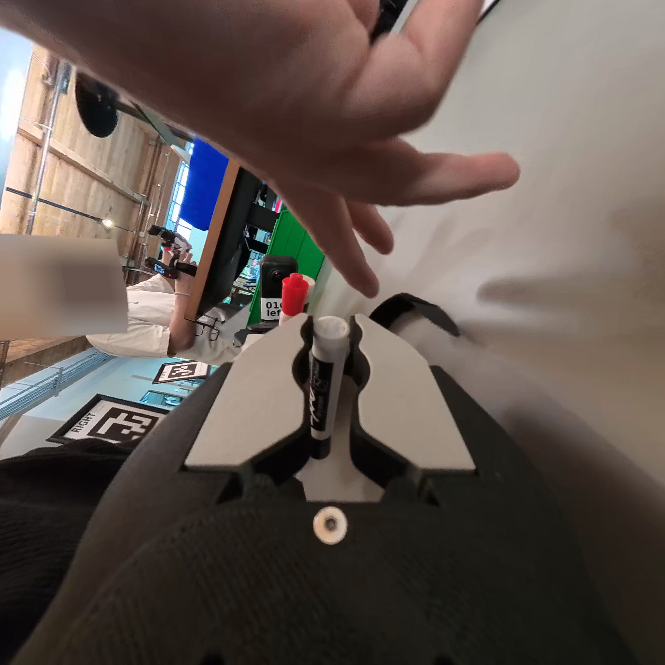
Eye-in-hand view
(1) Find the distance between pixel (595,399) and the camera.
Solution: 92 millimetres
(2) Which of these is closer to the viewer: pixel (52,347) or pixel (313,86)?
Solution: Pixel (313,86)
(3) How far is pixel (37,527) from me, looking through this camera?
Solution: 247 millimetres
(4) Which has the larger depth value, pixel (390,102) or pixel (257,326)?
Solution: Pixel (257,326)
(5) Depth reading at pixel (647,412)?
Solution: 80 millimetres
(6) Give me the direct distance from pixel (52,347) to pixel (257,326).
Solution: 5361 millimetres
